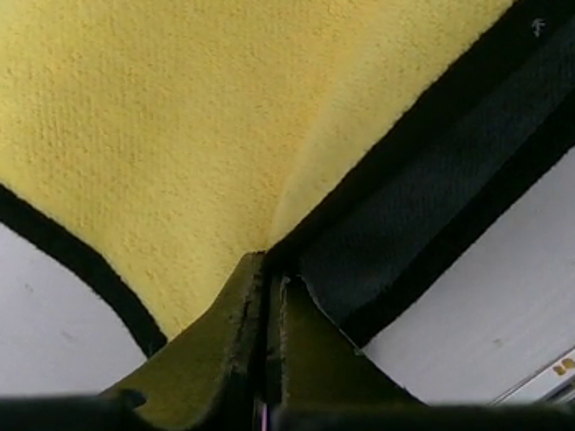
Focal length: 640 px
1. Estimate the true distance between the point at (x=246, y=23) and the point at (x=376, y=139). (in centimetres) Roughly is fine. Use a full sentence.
The actual distance between the point at (x=246, y=23) and the point at (x=376, y=139) is close to 4 centimetres.
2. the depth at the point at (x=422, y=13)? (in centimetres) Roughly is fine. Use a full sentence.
From the lens, the point at (x=422, y=13) is about 14 centimetres away.
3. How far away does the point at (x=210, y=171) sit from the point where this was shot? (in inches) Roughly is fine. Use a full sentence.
The distance between the lens and the point at (x=210, y=171) is 7 inches.
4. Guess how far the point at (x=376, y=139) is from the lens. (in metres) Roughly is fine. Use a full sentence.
In camera coordinates, the point at (x=376, y=139) has a depth of 0.15 metres.
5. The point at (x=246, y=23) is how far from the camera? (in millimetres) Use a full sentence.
In camera coordinates, the point at (x=246, y=23) has a depth of 160 millimetres.
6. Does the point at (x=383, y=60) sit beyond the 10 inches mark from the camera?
No
